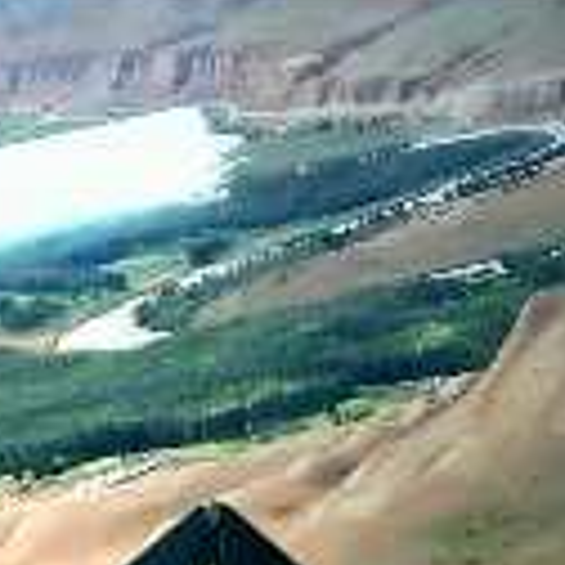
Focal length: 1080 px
- proximity winner the surface at (257, 239) vs the surface at (450, 51): surface at (257, 239)
- the surface at (320, 419) depth value (inches): 24.8
- Euclidean the surface at (450, 51)–the surface at (320, 419) (inches): 10.9
- the surface at (20, 24) depth from viewpoint (inches): 24.6
